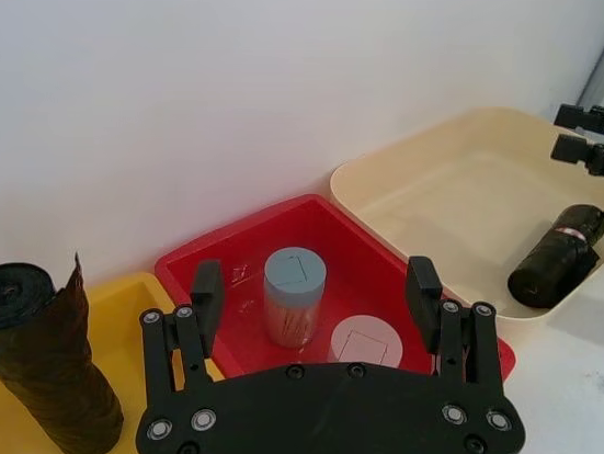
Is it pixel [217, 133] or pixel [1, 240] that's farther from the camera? Pixel [217, 133].
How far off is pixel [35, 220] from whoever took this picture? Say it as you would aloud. Twenty-nine centimetres.
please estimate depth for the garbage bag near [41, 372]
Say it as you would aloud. Twenty-three centimetres.
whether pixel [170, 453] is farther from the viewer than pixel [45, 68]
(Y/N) N.
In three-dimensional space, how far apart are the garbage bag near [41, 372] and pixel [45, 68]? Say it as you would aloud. Seventeen centimetres.
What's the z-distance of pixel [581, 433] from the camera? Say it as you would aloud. Thirty-four centimetres.
